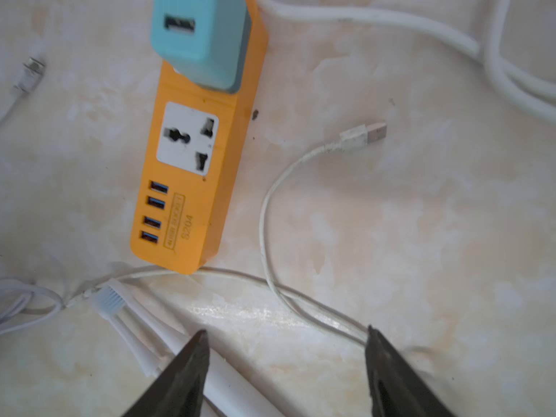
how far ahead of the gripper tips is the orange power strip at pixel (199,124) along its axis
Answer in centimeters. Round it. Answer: 9
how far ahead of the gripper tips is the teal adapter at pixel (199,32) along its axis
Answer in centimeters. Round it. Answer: 5
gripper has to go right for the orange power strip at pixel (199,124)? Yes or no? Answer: no
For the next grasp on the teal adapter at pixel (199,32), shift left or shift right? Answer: left
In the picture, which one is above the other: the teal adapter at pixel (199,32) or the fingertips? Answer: the teal adapter at pixel (199,32)
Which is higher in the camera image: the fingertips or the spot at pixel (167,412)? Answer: the fingertips
